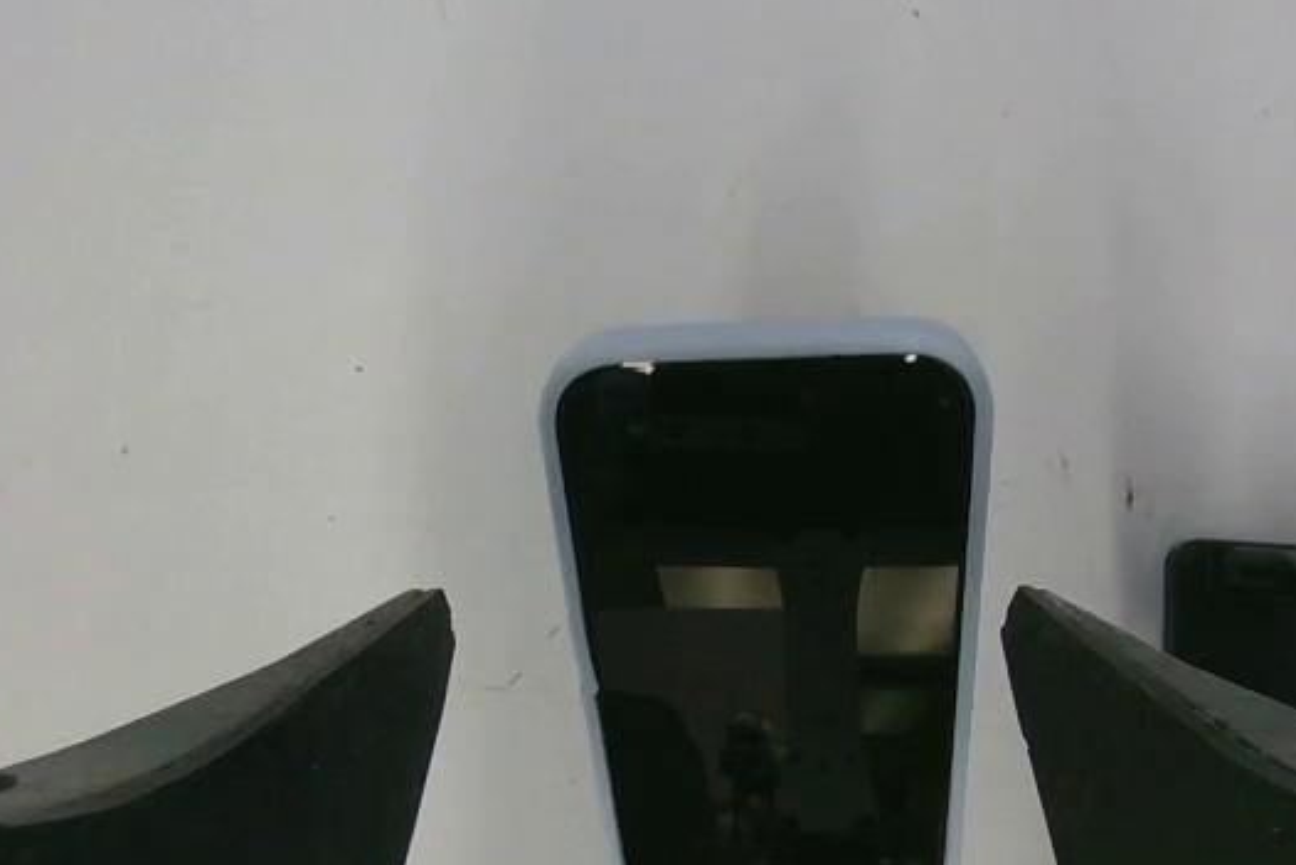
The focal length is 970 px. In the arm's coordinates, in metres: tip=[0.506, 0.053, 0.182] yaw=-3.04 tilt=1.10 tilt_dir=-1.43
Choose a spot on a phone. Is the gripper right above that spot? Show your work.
Phone: at (767, 486)
Where the gripper would land: (738, 621)
Gap right in the image ≈ 0.006 m
Gap up in the image ≈ 0.020 m
Image right, in the arm's axes = (cos(yaw), sin(yaw)) = (cos(-3.04), sin(-3.04)) = (-0.995, -0.101)
Image up, in the arm's axes = (-sin(yaw), cos(yaw)) = (0.101, -0.995)
Move = gap right × image right + gap up × image up = 0.006 × (-0.995, -0.101) + 0.020 × (0.101, -0.995) = (-0.004, -0.021) m
New position = tip + move = (0.506, 0.053) + (-0.004, -0.021) = (0.502, 0.032) m
Length of the move = √((-0.004)² + (-0.021)²) = 0.021 m
Lined up (within 0.02 m)? 0.021 ≥ 0.02, so no
